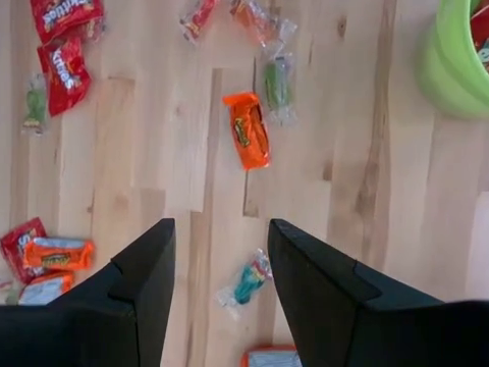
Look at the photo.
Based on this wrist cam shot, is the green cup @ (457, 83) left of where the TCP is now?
No.
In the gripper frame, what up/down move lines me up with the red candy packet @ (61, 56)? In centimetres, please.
Go 5.7 centimetres up.
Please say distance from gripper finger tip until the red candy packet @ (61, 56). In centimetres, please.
That's about 34.7 centimetres.
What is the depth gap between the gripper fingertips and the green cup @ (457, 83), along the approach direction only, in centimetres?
Something like 14.4 centimetres.
